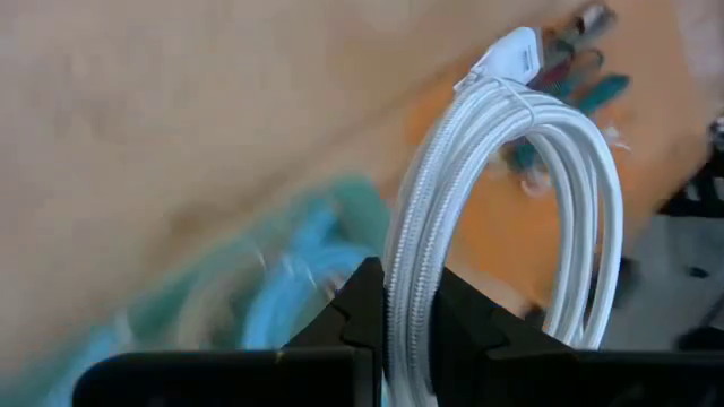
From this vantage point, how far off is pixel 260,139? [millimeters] 247 millimeters
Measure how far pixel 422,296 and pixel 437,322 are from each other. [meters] 0.007 meters
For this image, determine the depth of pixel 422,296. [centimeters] 8.7 centimeters
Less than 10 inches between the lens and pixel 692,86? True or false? False
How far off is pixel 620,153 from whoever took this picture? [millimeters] 395 millimeters
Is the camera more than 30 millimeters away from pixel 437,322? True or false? True
